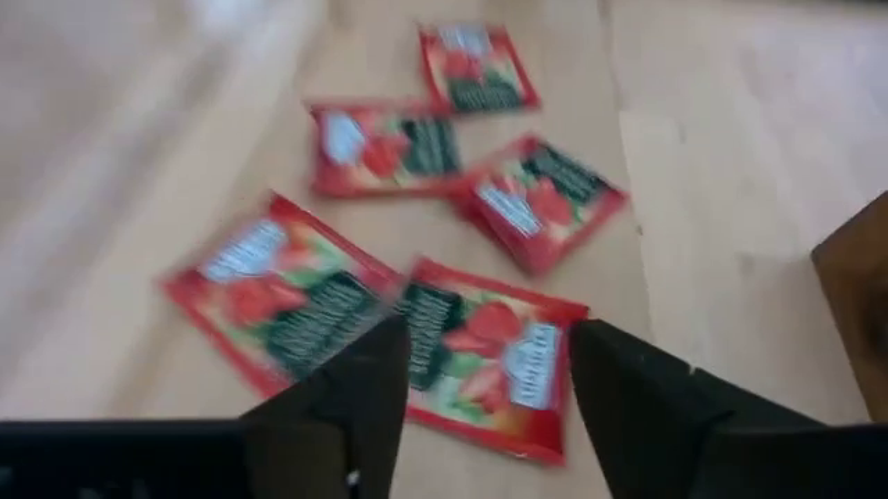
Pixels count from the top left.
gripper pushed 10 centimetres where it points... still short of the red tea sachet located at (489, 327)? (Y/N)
N
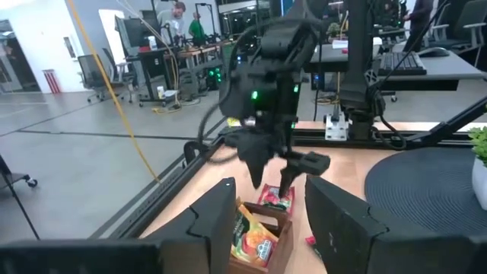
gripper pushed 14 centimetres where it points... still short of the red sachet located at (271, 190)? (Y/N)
Y
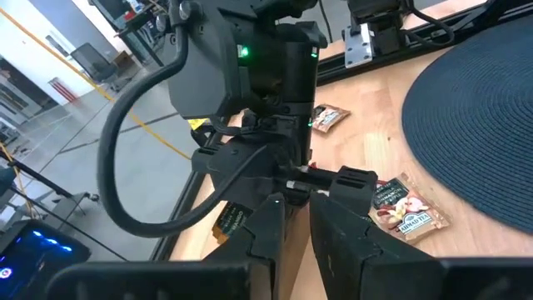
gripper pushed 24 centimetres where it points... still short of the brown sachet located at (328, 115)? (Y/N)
Y
